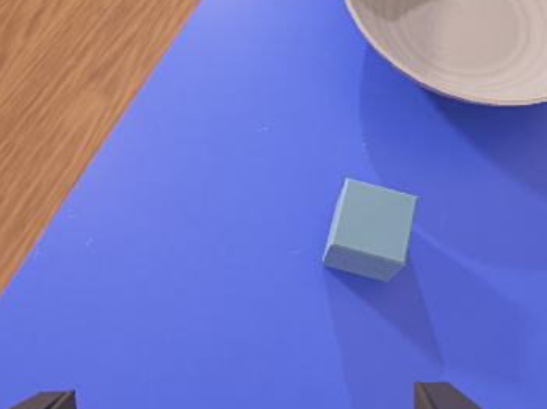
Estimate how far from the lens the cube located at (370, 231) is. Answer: around 0.261 metres
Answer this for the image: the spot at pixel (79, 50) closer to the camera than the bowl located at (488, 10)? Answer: no
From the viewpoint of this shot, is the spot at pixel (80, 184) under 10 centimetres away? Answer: no
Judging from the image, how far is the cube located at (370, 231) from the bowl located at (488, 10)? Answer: around 0.211 metres
